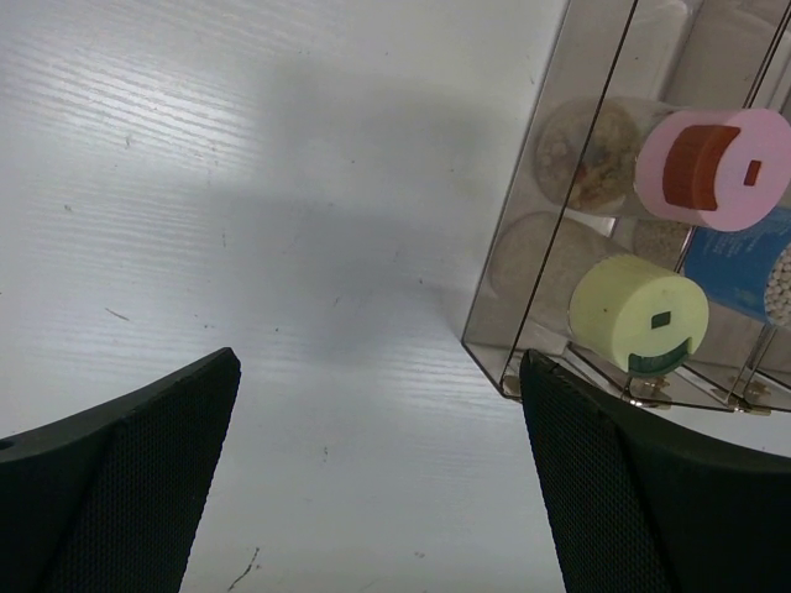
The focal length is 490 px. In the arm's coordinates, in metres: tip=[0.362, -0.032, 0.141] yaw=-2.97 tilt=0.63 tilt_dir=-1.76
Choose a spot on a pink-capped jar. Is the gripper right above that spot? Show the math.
Pink-capped jar: at (698, 167)
Spot straight below the gripper: (327, 264)
Offset right in the picture: about 0.127 m
Offset up in the picture: about 0.056 m
Picture right, in the arm's axes = (cos(yaw), sin(yaw)) = (cos(-2.97), sin(-2.97)) = (-0.985, -0.171)
Picture up, in the arm's axes = (-sin(yaw), cos(yaw)) = (0.171, -0.985)
Move = offset right * picture right + offset up * picture up = 0.127 * (-0.985, -0.171) + 0.056 * (0.171, -0.985) = (-0.116, -0.077) m
Target = tip + move = (0.362, -0.032) + (-0.116, -0.077) = (0.246, -0.109) m
Length of the move = sqrt((-0.116)^2 + (-0.077)^2) = 0.139 m
Lined up (within 0.02 m)? 0.139 >= 0.02, so no
